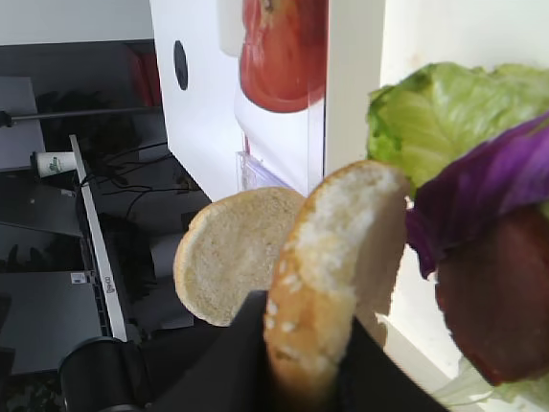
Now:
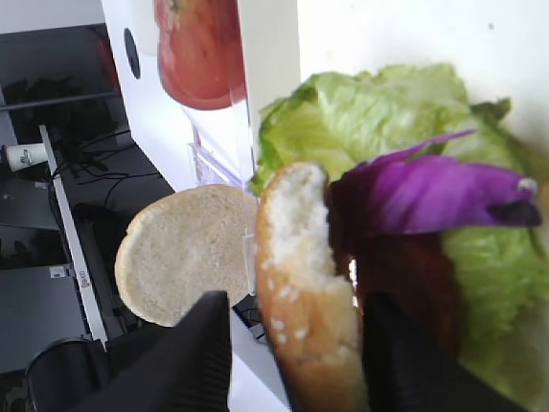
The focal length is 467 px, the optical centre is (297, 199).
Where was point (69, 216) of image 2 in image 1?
[96, 222]
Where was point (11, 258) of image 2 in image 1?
[26, 264]
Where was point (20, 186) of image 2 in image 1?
[47, 192]
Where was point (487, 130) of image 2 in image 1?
out of view
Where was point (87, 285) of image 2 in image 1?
[112, 290]
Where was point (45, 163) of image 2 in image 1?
[73, 171]
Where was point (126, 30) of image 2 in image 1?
[177, 42]
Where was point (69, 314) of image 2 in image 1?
[87, 321]
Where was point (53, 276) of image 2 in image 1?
[73, 282]
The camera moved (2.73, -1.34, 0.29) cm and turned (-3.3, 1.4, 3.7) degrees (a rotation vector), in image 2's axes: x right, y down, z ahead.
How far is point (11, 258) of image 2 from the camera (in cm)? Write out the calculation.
Match in image 1: (26, 264)
Lens distortion: small
Without the rotation = (26, 264) rotated by (3.3, -1.4, -3.7) degrees = (17, 255)
Parallax in x = 17 - 11 = 6 px, too small to triangulate
Depth ≈ 291.5 cm
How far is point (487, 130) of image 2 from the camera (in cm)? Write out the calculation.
Match in image 1: out of view, so can't triangulate
Depth ≈ 10.4 cm
